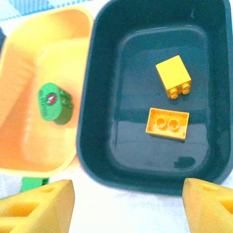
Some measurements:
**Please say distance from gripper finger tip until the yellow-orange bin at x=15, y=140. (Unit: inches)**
11.2 in.

